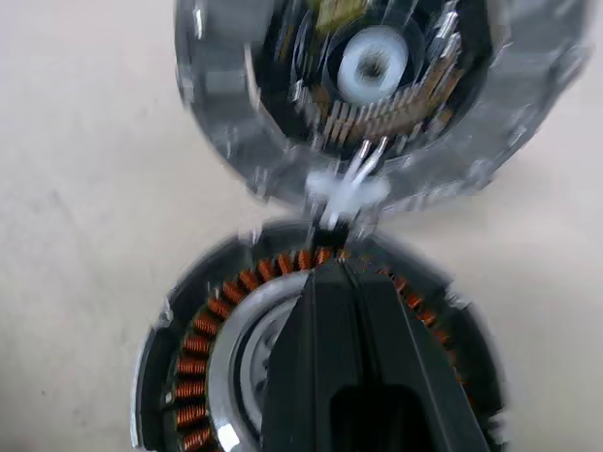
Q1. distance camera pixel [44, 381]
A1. 11.8 cm

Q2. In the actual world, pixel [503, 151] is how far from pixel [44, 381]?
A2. 15.4 cm

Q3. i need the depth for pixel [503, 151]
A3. 10.7 cm

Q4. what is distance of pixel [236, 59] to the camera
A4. 9.1 cm

